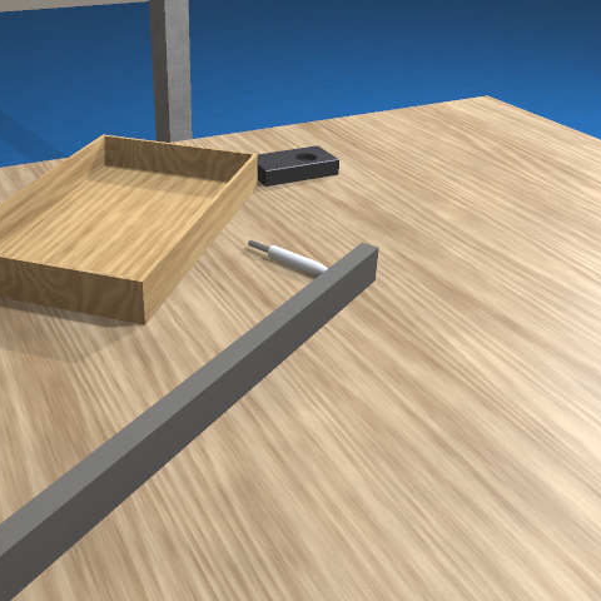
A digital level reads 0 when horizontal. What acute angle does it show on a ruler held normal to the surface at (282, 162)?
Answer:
88°.
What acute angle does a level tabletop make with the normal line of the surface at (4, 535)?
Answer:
90°.
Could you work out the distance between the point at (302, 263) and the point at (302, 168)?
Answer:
14 cm.
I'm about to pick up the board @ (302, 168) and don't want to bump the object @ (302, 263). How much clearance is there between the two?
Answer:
10 cm.
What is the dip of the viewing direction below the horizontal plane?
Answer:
31°.
